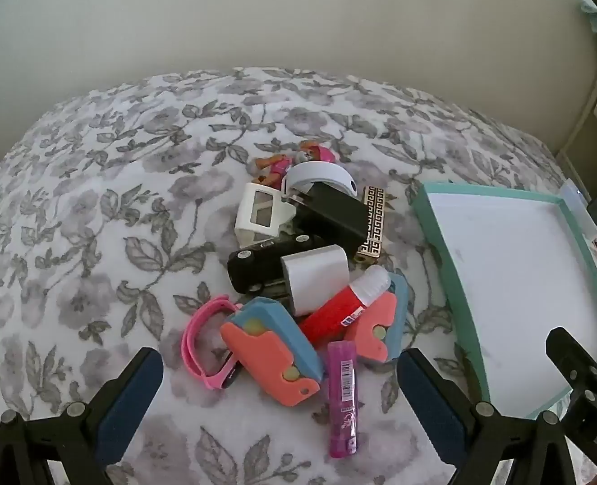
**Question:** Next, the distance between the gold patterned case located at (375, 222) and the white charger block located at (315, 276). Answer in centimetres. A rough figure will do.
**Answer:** 9cm

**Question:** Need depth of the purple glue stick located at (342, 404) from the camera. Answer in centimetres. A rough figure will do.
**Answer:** 15cm

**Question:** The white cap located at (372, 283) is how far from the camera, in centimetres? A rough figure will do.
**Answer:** 17cm

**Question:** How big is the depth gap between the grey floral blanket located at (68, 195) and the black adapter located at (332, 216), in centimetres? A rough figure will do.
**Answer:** 6cm

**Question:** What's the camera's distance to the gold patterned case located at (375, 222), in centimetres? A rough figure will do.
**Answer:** 23cm

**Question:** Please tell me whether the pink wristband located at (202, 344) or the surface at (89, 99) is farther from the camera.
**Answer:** The surface at (89, 99)

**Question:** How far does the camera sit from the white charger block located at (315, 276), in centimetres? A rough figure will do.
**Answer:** 18cm

